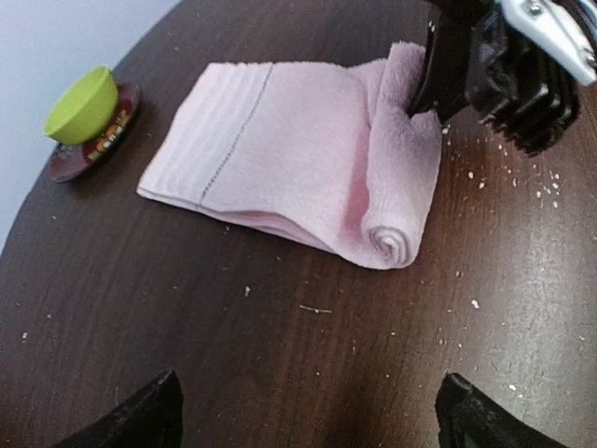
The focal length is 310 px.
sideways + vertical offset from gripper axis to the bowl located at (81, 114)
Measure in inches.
Left: 9.7 in; up: 3.8 in.
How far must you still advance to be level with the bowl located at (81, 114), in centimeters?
About 22.7 cm.
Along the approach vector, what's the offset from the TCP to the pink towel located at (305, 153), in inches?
About 5.6 in.
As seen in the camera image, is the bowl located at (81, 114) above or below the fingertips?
Above.
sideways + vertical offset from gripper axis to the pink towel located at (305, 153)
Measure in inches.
Left: 0.1 in; up: 2.0 in.
